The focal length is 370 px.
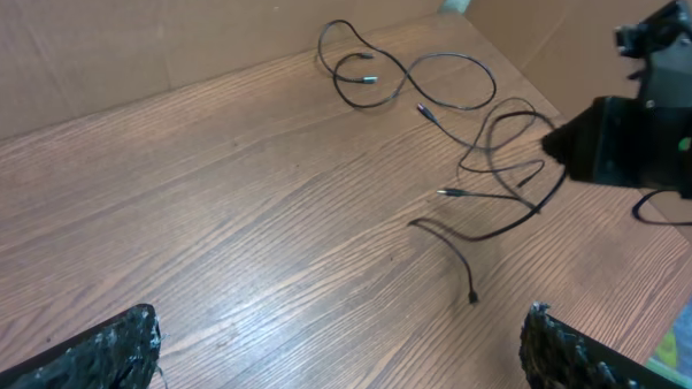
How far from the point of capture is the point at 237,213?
0.557 metres

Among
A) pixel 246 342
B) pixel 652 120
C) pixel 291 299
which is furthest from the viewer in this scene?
pixel 291 299

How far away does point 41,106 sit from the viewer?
20.44 inches

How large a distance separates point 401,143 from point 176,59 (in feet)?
1.338

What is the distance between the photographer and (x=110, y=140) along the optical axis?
1.840 ft

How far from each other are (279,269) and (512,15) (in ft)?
2.606

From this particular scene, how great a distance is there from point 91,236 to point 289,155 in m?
0.303

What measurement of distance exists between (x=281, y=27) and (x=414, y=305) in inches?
20.75

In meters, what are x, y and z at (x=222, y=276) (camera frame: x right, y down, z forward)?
(-0.168, 0.112, 0.508)

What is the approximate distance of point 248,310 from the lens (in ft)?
1.628

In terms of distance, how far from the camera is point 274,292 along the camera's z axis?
515 mm

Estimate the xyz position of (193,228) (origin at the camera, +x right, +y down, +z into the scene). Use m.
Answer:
(-0.217, 0.048, 0.530)

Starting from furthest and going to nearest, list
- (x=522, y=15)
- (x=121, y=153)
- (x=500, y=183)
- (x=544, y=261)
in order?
(x=522, y=15) > (x=500, y=183) > (x=544, y=261) > (x=121, y=153)

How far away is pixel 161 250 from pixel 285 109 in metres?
0.315

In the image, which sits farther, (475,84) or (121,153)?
(475,84)

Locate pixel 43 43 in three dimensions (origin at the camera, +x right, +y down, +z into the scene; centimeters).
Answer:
(-37.5, -18.7, 45.8)

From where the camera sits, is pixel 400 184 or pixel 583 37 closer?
pixel 400 184

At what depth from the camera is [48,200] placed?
0.498 meters

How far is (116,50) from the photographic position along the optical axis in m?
0.521

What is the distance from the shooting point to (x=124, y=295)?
46.8 cm

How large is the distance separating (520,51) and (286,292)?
78.8cm

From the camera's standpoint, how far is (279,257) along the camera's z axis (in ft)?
1.775

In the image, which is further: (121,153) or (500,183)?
(500,183)
